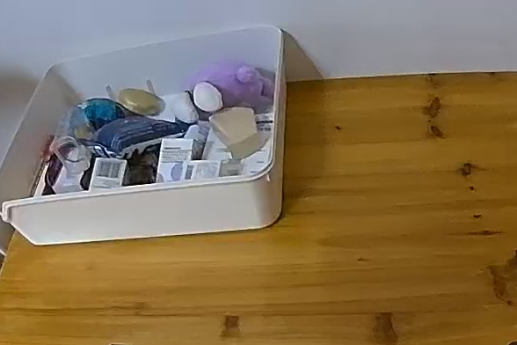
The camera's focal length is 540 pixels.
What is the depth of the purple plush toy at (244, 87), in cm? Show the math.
Physical span ≈ 9.1 cm
Edges: (193, 77), (274, 93)
Span in the image = sqrt((274 - 193)^2 + (93 - 77)^2) = 83 px
Distance from the camera = focal length * physical span / span in the image = 540 * 9.1 / 83 = 59.2 cm
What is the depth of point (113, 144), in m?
0.519
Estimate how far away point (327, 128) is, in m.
0.603
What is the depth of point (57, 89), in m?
0.635
